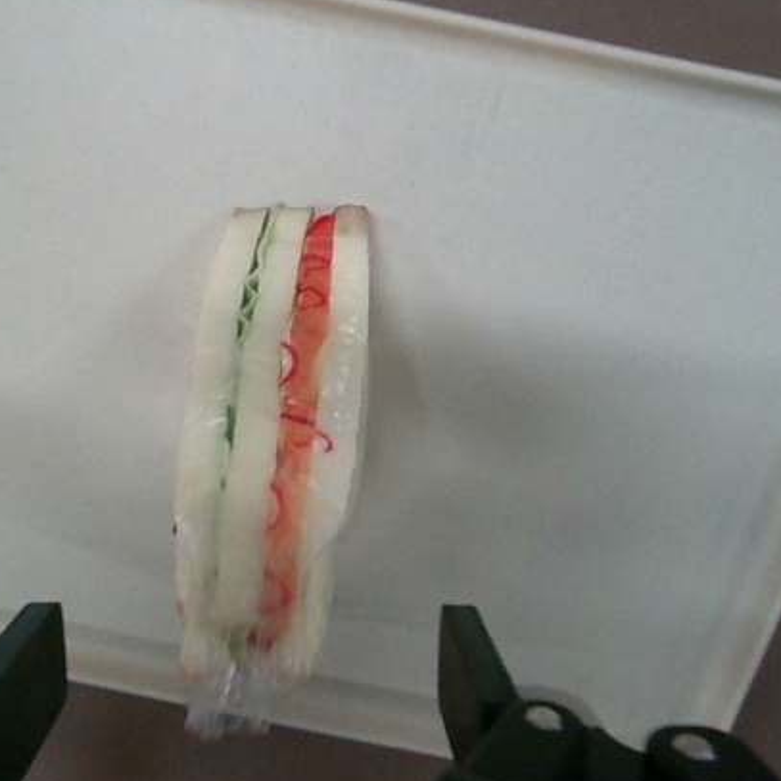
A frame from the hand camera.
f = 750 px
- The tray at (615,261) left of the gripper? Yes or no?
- no
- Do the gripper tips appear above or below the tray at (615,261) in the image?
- below
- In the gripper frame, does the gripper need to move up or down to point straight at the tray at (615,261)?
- up
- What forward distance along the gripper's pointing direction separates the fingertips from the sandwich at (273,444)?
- 2.0 inches
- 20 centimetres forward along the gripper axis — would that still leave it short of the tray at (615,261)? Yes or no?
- no
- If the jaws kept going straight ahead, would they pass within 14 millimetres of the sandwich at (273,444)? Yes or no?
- no
